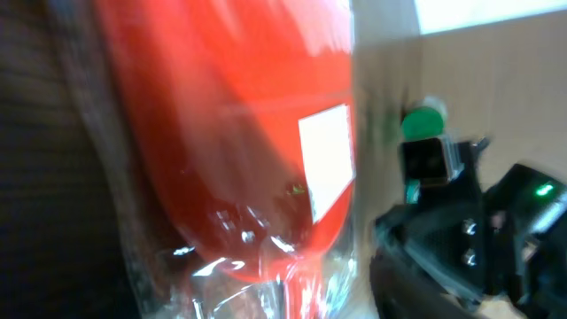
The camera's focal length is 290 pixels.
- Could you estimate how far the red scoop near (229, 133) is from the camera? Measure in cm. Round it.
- 14 cm
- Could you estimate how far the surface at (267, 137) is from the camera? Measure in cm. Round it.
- 16 cm
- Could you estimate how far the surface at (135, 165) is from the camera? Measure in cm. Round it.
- 10 cm
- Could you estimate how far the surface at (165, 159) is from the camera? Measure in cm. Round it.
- 11 cm
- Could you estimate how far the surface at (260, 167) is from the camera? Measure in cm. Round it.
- 16 cm
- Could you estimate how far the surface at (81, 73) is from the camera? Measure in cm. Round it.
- 8 cm
